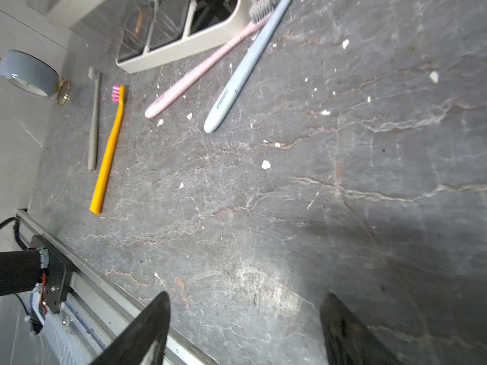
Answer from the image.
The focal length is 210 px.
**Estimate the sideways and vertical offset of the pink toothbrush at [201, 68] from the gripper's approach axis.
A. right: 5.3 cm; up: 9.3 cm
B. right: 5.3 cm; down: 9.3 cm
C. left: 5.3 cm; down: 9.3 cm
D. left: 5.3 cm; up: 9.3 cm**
D

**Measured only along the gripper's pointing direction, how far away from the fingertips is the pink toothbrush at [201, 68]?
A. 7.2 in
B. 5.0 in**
A

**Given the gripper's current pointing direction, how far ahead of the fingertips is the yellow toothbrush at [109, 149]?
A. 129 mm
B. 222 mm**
B

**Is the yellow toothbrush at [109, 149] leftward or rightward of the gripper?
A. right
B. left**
B

